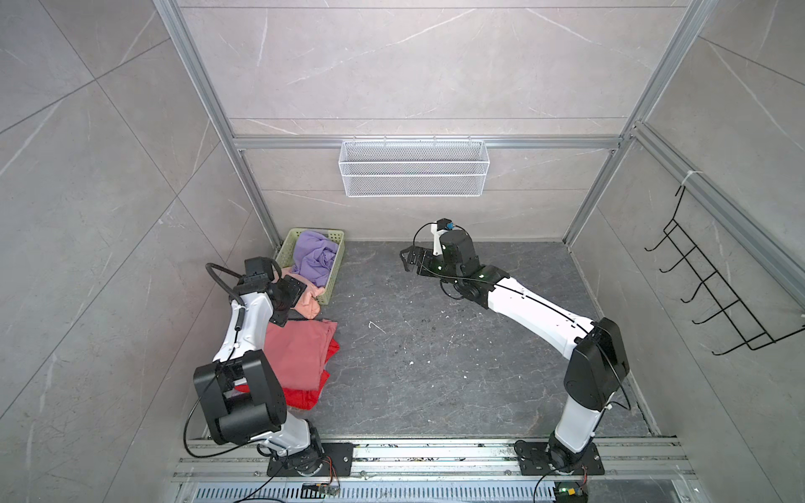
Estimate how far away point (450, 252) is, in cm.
64.2
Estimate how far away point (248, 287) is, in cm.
62.0
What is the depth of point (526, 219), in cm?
119.9
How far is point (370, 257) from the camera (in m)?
1.181
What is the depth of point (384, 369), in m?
0.902
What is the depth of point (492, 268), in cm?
63.8
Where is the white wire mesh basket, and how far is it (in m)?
(369, 172), 0.953 m
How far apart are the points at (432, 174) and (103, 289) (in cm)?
81.4
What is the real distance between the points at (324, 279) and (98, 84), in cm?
65.6
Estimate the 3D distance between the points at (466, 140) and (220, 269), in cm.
75.4
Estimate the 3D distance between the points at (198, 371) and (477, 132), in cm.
89.7
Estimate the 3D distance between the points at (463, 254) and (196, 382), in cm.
49.0
